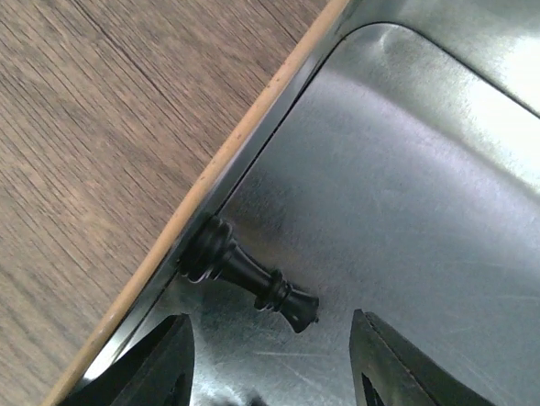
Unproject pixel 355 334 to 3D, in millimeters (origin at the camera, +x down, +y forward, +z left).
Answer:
(34, 91, -22)

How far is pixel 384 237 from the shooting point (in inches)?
4.47

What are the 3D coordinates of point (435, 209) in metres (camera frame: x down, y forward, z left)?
(0.002, 0.114, -0.053)

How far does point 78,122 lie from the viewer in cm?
11.3

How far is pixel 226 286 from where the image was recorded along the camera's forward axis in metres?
0.111

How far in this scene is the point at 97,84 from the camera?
0.375 ft

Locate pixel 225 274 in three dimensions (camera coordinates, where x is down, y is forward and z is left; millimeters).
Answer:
(19, 98, 12)

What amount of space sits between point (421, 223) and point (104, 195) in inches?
3.96

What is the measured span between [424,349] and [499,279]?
3.3 centimetres

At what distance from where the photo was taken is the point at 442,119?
0.379 feet

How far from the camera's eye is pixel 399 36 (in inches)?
4.50

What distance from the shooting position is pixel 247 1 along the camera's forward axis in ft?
0.383

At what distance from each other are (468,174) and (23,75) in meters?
0.146

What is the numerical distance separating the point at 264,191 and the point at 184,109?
37 millimetres

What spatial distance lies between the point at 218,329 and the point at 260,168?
0.051 meters

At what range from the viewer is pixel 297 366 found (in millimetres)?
111

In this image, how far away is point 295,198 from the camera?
0.370 ft

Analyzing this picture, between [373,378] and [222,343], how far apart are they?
50mm
